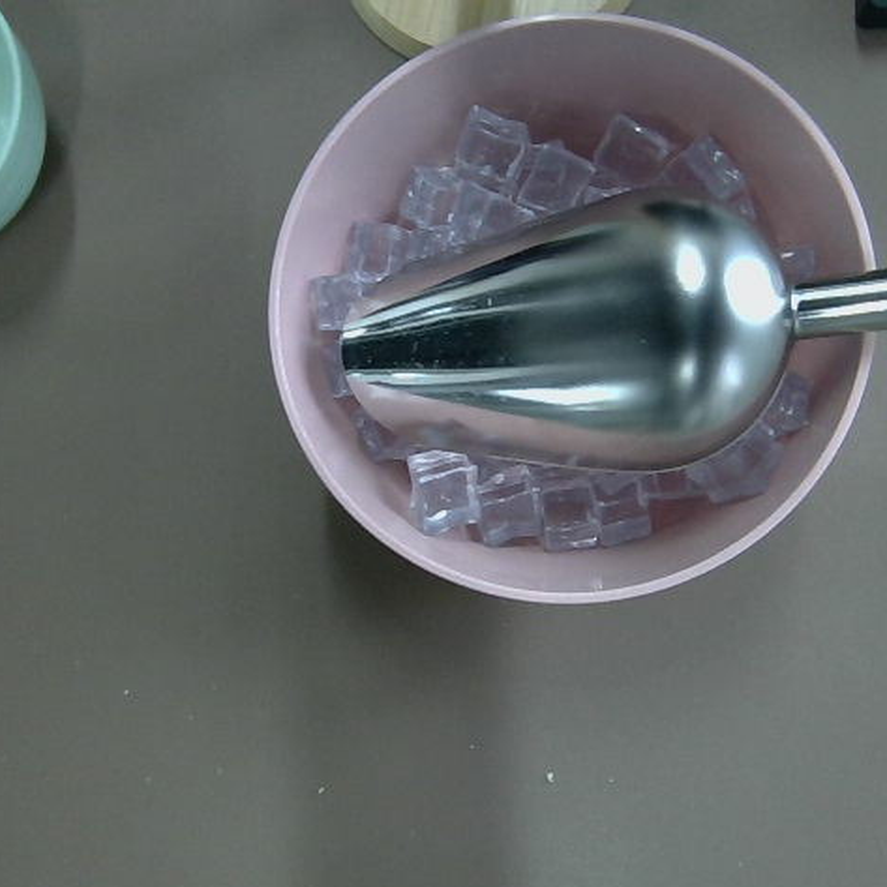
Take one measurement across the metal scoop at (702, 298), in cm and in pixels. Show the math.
Physical size ≈ 7.9 cm
Edges: (664, 194), (748, 425)
Size in pixels = √((748 - 664)² + (425 - 194)²) = 246 px
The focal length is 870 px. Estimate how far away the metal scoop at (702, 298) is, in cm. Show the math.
Depth = focal length · physical size / size in pixels = 870 · 7.9 / 246 = 27.9 cm
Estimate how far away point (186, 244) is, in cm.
40.2
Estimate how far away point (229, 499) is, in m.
0.39
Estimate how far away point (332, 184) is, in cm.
30.5
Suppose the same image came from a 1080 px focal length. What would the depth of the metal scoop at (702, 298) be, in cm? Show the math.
Depth = focal length · physical size / size in pixels = 1080 · 7.9 / 246 = 34.7 cm
